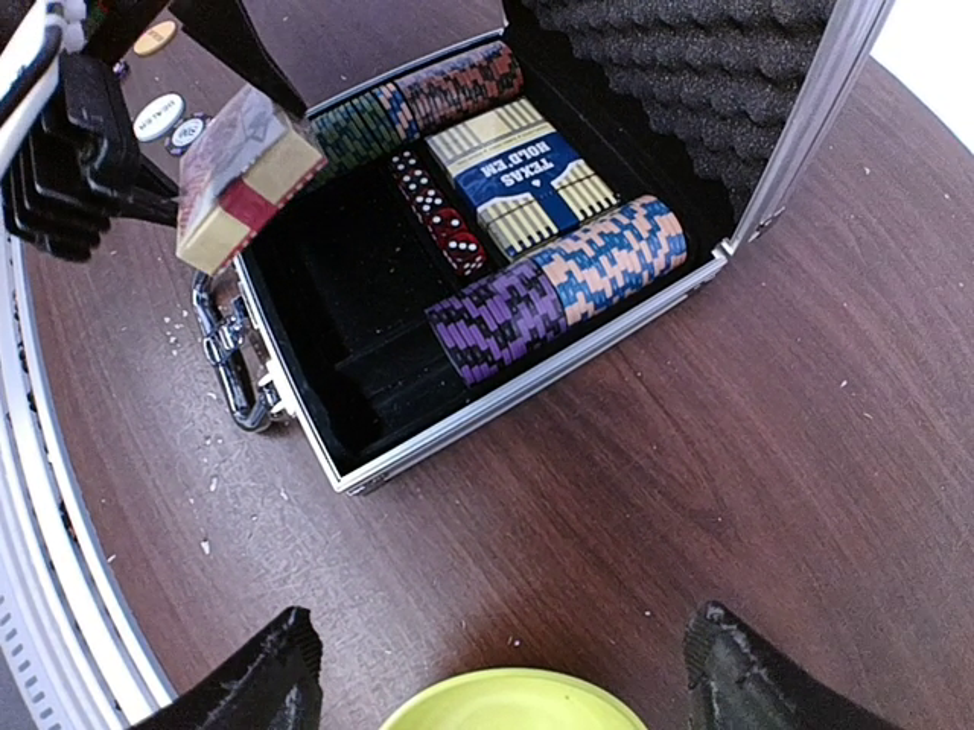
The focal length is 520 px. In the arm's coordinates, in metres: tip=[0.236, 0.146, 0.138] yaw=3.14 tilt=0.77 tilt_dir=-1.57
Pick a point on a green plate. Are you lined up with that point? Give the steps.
Green plate: pixel (495, 698)
Going straight down, the gripper lands at: (503, 587)
Offset right in the picture: about -0.005 m
Offset up in the picture: about -0.051 m
Picture right, in the arm's axes = (cos(yaw), sin(yaw)) = (cos(3.14), sin(3.14)) = (-1.000, 0.002)
Picture up, in the arm's axes = (-sin(yaw), cos(yaw)) = (-0.002, -1.000)
Move = offset right * picture right + offset up * picture up = -0.005 * (-1.000, 0.002) + (-0.051) * (-0.002, -1.000) = (0.005, 0.051) m
New position = tip + move = (0.236, 0.146) + (0.005, 0.051) = (0.241, 0.197) m
Length of the move = sqrt(0.005^2 + 0.051^2) = 0.051 m
Lined up (within 0.02 m)? 0.051 >= 0.02, so no
